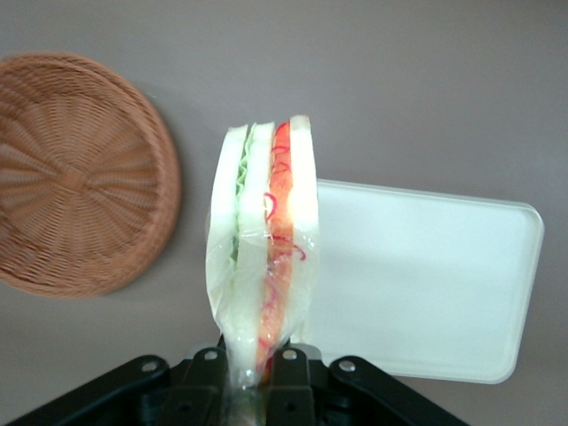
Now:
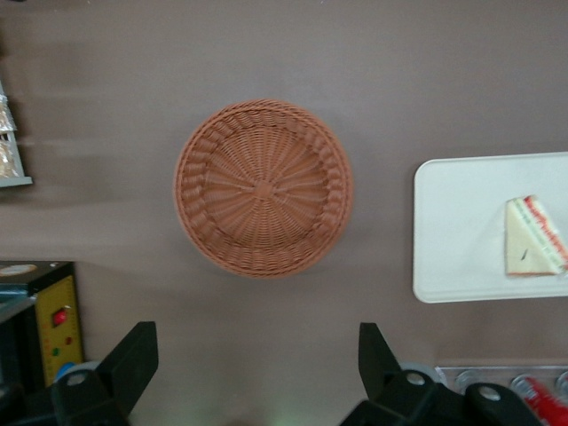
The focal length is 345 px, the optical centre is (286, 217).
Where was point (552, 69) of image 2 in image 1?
[458, 96]
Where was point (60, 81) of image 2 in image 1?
out of view
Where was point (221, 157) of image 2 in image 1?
[25, 127]
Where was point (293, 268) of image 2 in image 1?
[89, 290]
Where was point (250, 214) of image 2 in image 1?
[55, 209]
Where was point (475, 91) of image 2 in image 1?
[365, 104]
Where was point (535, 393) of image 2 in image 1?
out of view
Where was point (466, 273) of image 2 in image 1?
[330, 331]
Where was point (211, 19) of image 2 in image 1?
out of view
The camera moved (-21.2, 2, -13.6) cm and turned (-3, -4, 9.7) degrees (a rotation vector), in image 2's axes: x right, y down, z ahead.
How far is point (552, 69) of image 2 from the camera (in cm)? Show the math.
Same point in image 1: (458, 96)
Lens distortion: small
Without the rotation = (458, 96) rotated by (3, 4, -9.7) degrees = (467, 39)
Shift in x = 467 - 552 = -85 px
Pixels from centre = 467 - 286 = 181 px
Depth = (focal length * move right - pixels from centre * move ahead) / shift = (345 * (-21.2) - 181 * (-13.6)) / (-85) = (-7314 - (-2461.6)) / (-85) = -4852.4 / (-85) = 57.1 cm
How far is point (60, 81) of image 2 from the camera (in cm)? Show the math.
Same point in image 1: out of view, so can't triangulate
Depth ≈ 58.8 cm
